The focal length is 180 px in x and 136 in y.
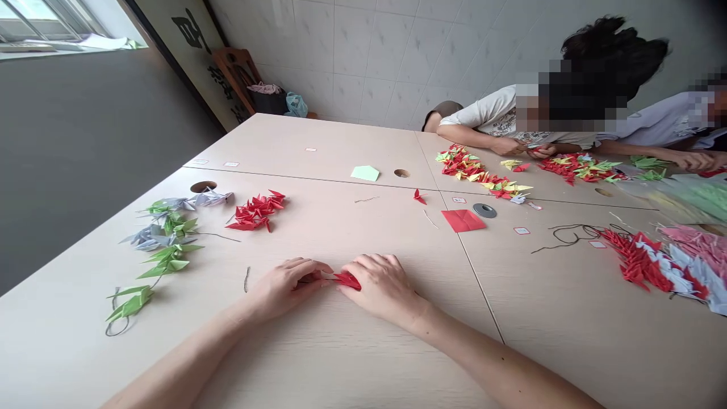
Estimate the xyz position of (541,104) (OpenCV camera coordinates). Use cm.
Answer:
(59.3, -43.0, 57.4)

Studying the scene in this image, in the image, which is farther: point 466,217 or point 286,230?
point 466,217

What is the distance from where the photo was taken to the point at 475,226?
17.31 inches

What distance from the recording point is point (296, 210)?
417 mm

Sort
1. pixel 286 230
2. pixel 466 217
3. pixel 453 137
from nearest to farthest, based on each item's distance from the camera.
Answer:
1. pixel 286 230
2. pixel 466 217
3. pixel 453 137

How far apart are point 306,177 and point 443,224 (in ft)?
1.22

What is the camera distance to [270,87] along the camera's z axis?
4.189 ft

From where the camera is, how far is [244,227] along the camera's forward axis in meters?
0.35

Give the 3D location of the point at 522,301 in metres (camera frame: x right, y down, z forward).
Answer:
(0.300, 0.232, 0.325)

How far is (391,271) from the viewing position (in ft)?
0.86

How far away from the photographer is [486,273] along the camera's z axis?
1.166 ft

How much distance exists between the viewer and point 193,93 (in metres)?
1.05

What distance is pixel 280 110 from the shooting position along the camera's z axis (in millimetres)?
1408

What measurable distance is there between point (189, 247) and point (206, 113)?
1368 millimetres

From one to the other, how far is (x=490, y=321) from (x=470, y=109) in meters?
0.94

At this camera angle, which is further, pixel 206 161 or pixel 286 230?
pixel 206 161

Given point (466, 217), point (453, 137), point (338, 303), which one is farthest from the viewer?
point (453, 137)

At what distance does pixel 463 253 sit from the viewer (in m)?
0.38

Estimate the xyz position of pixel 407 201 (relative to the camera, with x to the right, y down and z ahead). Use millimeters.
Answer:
(133, -12, 473)

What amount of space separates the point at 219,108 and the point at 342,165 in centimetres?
134.3

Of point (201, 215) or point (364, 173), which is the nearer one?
point (201, 215)

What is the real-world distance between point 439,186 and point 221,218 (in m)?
0.58

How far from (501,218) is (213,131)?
5.682 ft
